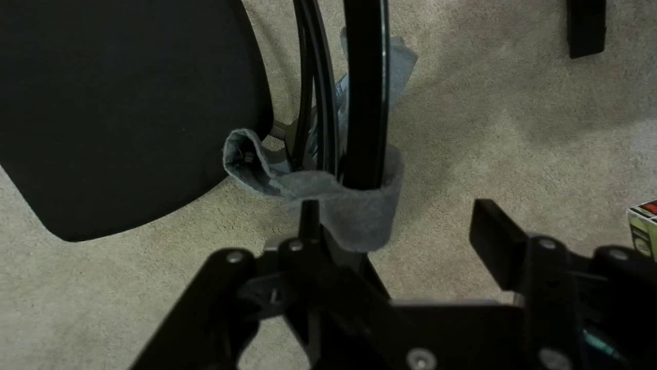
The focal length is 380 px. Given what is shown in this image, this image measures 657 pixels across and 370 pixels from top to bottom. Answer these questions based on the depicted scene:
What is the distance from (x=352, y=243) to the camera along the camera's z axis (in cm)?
16.0

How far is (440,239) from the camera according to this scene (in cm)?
115.9

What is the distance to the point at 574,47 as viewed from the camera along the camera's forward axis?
908 millimetres

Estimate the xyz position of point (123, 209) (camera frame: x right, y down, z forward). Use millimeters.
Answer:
(-335, 39, 608)

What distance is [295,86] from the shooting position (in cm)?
101.7

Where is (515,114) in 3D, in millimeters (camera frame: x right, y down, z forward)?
(502, -193, 1024)

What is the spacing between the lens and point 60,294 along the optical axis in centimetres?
123.1

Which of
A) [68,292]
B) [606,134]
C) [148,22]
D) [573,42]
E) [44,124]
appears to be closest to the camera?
[148,22]

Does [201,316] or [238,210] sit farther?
[238,210]

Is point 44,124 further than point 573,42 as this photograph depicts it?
No

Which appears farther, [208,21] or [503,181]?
[503,181]

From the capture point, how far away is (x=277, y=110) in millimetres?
1041

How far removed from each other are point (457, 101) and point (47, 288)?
1.40 meters

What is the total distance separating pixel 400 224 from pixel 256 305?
106.2 centimetres

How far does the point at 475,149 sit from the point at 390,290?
1.692ft

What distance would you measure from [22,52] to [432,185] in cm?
94.5

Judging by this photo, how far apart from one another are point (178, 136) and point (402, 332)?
1.821 ft

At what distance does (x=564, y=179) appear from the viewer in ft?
3.56

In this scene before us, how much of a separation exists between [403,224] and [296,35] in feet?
2.03

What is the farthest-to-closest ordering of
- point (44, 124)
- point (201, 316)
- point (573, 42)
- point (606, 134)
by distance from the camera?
point (606, 134)
point (573, 42)
point (44, 124)
point (201, 316)

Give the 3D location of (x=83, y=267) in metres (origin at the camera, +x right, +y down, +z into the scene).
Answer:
(-0.787, 0.262, 1.199)

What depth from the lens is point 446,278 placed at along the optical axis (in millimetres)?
1202

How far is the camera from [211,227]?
1.15 meters
